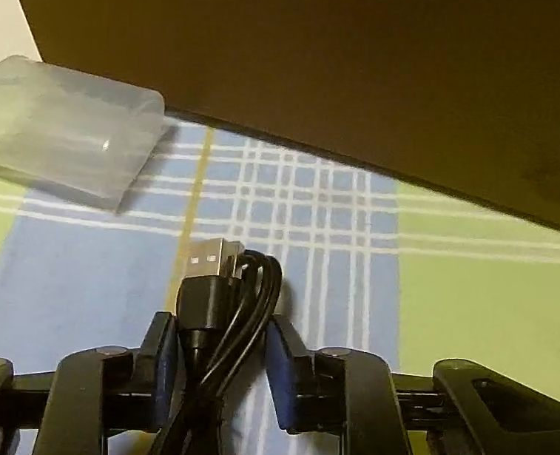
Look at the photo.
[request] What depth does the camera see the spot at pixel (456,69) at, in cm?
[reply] 15.5 centimetres.
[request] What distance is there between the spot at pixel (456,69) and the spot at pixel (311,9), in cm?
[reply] Around 4.7 centimetres.
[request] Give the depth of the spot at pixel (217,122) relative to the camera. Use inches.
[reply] Close to 8.8 inches.
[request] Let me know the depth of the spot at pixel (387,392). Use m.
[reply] Maybe 0.086 metres.
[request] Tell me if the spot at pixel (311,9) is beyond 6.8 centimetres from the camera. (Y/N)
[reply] Y.
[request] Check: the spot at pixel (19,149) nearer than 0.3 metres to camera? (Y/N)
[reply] Y.
